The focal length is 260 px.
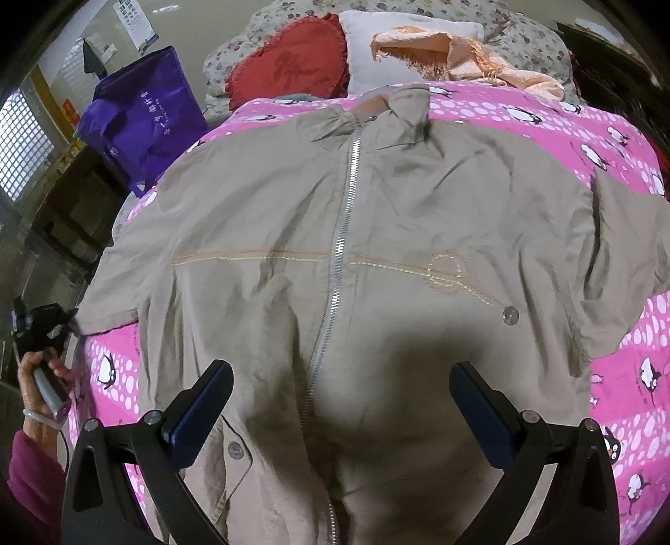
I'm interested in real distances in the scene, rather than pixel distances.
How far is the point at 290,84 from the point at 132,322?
0.68 m

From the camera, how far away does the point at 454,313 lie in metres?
0.17

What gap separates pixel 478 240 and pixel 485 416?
142mm

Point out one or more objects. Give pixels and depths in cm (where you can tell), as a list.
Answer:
- purple tote bag (143, 122)
- pink penguin blanket (628, 356)
- large beige zip jacket (419, 209): 19.2 cm
- red heart pillow (292, 67): 51.2 cm
- white pillow (365, 51)
- peach cloth (461, 55)

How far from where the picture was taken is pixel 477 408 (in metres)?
0.08

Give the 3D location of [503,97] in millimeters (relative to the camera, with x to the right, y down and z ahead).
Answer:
(249, -289, 251)

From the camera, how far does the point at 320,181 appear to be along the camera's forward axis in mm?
216

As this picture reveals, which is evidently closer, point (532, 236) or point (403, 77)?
point (532, 236)

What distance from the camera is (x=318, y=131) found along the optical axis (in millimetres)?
237

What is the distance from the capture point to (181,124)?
17.58 inches

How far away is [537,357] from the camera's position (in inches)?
5.60

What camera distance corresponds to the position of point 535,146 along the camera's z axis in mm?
163

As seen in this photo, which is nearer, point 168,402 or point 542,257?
point 542,257

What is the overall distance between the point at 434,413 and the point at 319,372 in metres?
0.09

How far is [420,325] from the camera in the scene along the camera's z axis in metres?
0.18

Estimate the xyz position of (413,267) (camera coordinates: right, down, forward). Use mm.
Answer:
(56, -15, 190)

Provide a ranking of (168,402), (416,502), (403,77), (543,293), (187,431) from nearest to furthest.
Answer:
1. (187,431)
2. (416,502)
3. (543,293)
4. (168,402)
5. (403,77)

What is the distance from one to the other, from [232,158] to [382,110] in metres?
0.18
